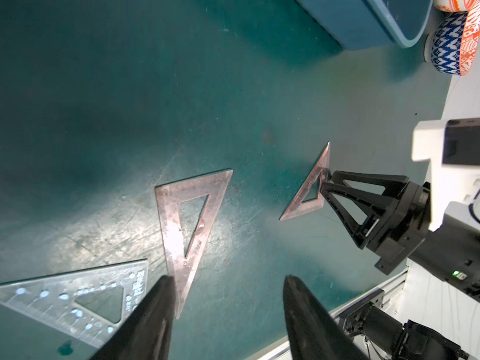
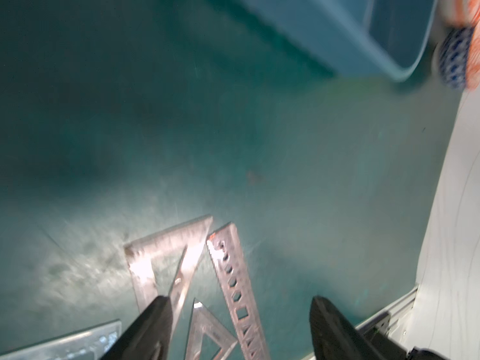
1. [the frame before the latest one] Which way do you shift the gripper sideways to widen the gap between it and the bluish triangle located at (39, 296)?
right
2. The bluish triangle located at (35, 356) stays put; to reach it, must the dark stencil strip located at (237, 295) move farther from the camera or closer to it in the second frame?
closer
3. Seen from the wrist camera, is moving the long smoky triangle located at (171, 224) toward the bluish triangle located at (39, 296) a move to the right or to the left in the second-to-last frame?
left
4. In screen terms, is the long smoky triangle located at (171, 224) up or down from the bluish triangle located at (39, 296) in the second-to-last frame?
up
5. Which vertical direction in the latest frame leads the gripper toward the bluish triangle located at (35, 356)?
down
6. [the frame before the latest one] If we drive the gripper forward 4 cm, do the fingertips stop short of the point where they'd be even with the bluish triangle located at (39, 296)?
no
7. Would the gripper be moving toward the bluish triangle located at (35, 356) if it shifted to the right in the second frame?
no
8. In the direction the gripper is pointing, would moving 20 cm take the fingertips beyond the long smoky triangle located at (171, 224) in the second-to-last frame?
yes
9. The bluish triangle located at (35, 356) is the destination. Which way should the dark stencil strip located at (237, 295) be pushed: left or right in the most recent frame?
left
